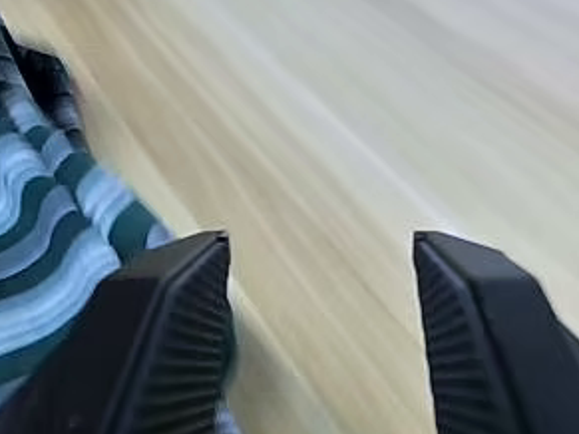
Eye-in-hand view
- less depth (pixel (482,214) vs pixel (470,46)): pixel (482,214)
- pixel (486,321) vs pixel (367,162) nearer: pixel (486,321)
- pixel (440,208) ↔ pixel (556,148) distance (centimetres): 8
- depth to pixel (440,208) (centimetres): 23
